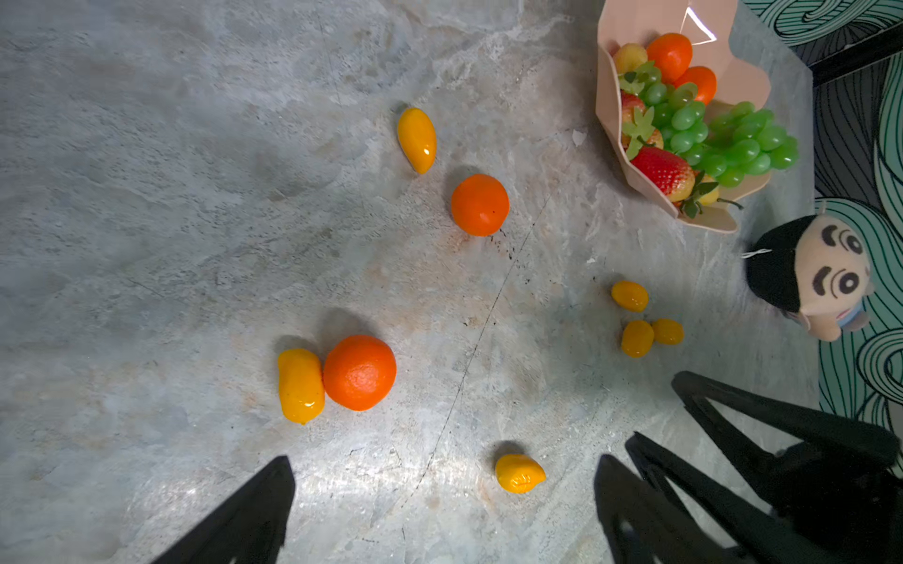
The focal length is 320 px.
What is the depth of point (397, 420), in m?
0.217
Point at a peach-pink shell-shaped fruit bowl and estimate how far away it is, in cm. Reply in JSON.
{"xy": [631, 20], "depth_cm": 31.0}
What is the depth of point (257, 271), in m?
0.186
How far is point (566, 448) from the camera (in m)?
0.277
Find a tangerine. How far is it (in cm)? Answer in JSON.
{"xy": [359, 369], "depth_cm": 17.9}
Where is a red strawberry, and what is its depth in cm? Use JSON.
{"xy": [666, 169], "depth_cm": 26.6}
